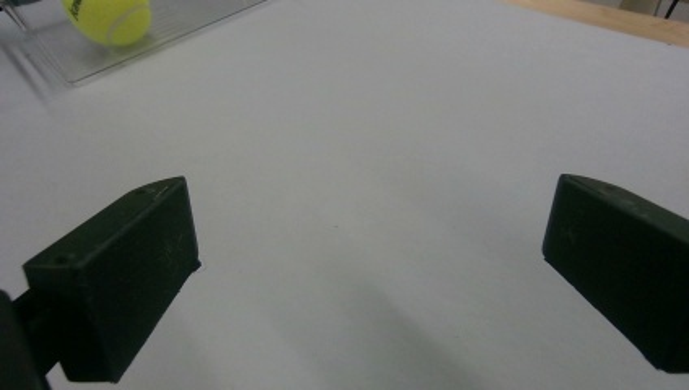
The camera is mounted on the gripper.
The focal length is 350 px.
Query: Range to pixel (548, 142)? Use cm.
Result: Approximately 21.6 cm
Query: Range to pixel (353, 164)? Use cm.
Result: Approximately 21.9 cm
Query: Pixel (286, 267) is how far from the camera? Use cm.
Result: Approximately 17.7 cm
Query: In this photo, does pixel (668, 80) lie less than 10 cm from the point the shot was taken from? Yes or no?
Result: No
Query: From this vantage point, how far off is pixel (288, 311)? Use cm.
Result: Approximately 16.2 cm
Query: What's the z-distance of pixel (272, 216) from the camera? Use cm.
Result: Approximately 19.8 cm
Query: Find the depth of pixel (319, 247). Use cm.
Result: Approximately 18.3 cm
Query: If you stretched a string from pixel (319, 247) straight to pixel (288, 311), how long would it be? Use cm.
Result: Approximately 3.6 cm
